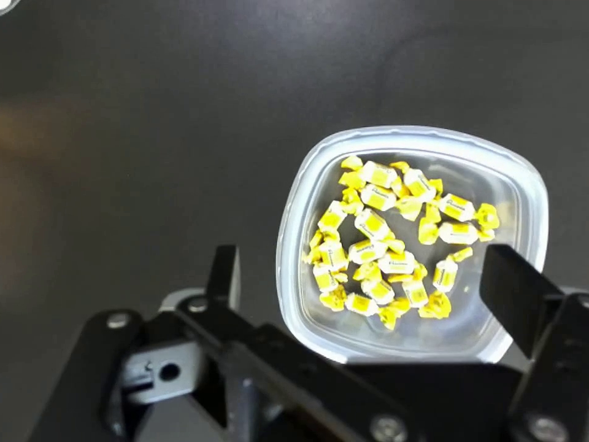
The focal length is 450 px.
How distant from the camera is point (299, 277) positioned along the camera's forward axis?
1.087ft

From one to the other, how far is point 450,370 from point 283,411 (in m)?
0.04

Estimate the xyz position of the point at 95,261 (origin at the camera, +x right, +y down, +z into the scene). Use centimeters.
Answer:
(-17.5, 3.6, 39.0)

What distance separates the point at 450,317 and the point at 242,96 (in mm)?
233

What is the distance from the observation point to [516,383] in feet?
0.30

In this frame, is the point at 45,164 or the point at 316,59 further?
the point at 45,164

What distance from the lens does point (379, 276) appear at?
1.127ft

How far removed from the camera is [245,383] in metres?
0.09

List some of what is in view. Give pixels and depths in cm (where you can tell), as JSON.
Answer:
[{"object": "clear bowl", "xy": [288, 239]}, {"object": "candy", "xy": [397, 263], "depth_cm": 33.7}]

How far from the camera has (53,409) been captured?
0.264 ft

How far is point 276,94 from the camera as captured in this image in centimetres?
34.1

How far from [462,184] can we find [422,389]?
26.4cm

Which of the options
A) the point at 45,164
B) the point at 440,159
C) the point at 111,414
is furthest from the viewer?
the point at 45,164

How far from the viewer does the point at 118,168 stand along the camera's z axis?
1.204 ft

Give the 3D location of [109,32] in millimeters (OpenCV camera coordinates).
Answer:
(-142, -145, 342)

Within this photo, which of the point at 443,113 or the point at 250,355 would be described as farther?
the point at 443,113

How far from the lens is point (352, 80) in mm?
333

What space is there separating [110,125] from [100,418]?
1.060 ft
